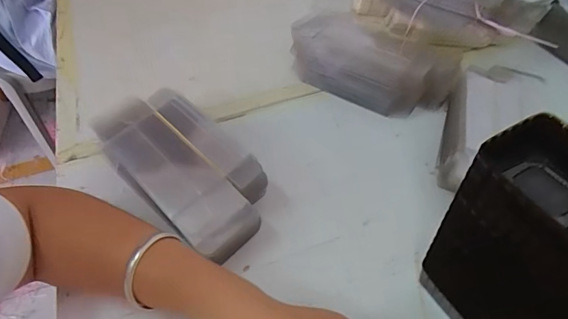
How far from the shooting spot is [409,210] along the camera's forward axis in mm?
371

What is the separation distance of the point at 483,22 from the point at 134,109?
0.399 meters

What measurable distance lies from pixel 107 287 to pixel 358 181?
0.796ft

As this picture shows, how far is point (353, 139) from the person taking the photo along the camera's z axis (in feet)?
1.423

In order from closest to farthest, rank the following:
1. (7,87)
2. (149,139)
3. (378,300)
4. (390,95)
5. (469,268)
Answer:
(469,268) → (378,300) → (149,139) → (390,95) → (7,87)

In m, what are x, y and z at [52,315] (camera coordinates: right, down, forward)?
(-0.623, 0.419, 1.078)

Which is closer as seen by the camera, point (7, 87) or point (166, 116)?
point (166, 116)

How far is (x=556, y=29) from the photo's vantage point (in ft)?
1.649

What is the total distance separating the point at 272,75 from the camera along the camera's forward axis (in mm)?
510

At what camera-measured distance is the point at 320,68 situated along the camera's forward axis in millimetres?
488

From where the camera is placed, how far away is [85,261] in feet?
0.978

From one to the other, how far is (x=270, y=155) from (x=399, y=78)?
0.167 metres

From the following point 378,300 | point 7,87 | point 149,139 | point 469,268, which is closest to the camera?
point 469,268

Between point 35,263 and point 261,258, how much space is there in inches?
7.00

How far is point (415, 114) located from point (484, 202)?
25.6cm

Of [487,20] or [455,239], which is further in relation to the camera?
[487,20]

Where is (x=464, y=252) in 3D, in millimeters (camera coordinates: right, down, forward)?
(112, 58, 248)

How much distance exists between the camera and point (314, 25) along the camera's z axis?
0.506 m

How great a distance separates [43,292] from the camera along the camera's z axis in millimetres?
1117

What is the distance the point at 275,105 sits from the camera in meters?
0.478

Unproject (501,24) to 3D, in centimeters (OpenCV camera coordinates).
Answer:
(24.7, -15.2, 45.4)

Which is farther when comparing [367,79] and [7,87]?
[7,87]

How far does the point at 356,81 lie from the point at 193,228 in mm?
264
